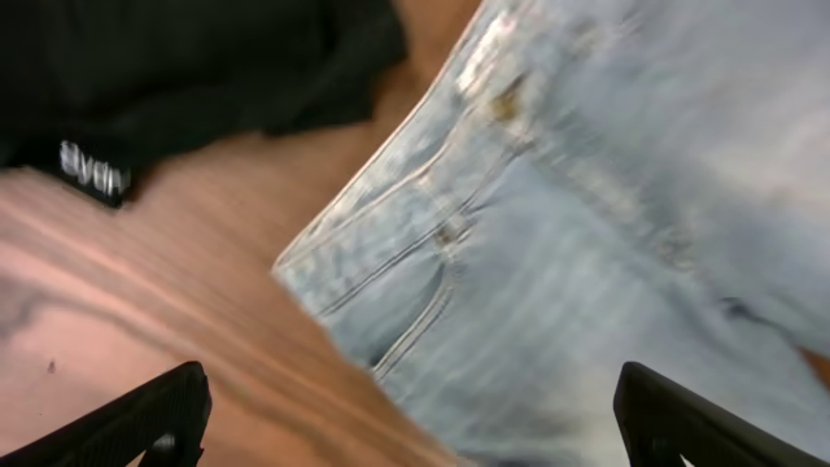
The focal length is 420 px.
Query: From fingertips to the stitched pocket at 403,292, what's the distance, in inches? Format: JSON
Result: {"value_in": 7.6}
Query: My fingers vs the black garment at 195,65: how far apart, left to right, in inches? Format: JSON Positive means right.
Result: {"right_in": -3.9}
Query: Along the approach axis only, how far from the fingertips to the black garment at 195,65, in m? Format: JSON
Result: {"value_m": 0.133}
